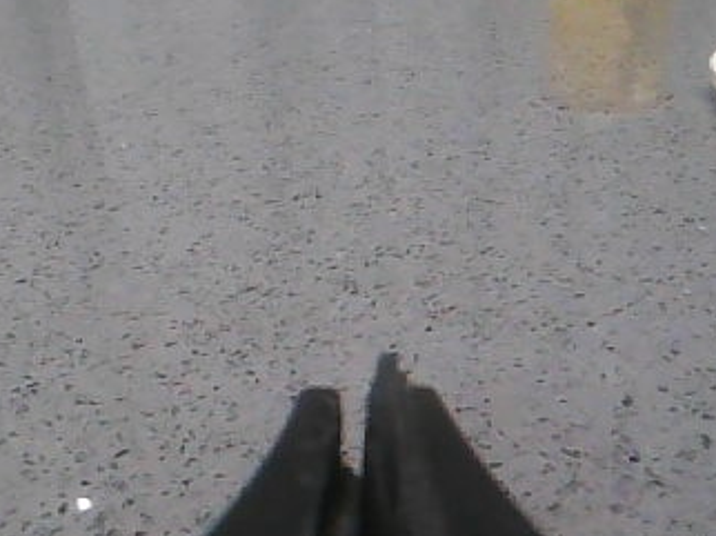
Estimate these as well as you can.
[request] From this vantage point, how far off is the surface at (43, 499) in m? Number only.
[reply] 0.230
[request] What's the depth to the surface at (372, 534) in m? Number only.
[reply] 0.103
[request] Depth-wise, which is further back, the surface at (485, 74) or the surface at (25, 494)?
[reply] surface at (485, 74)
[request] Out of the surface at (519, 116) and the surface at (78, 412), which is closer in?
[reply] surface at (78, 412)
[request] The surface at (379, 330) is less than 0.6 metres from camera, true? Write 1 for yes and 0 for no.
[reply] 1
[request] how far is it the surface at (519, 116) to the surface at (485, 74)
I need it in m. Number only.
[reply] 0.049
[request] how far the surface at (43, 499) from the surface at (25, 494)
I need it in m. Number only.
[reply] 0.005
